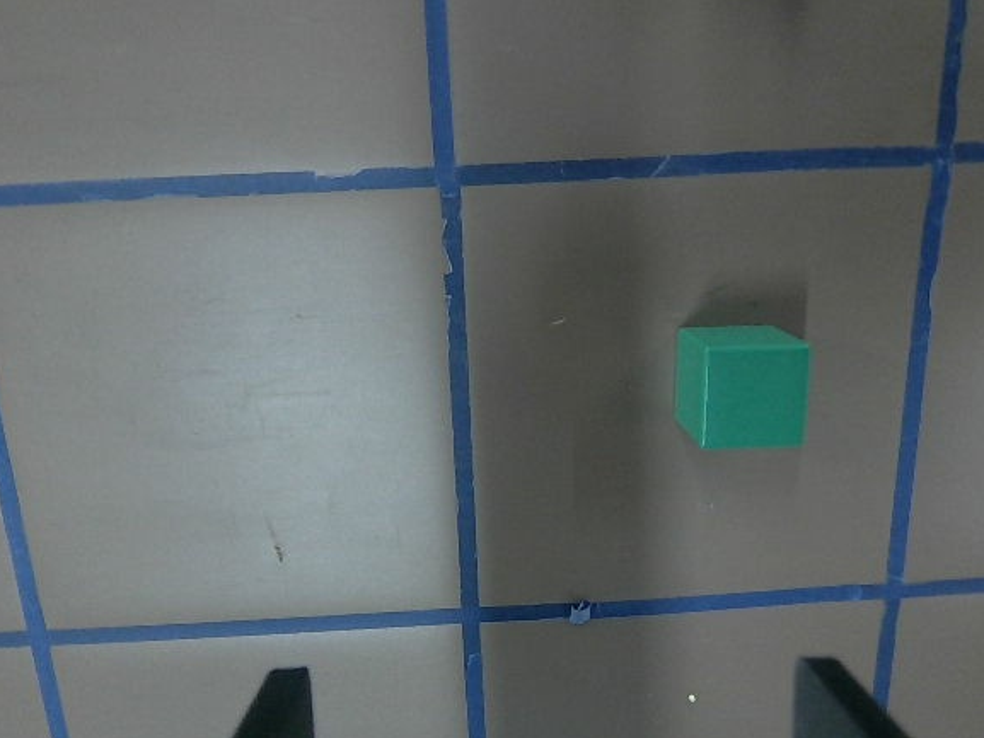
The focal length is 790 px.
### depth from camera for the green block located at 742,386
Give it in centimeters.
37.1 centimeters

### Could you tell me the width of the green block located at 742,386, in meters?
0.063 meters

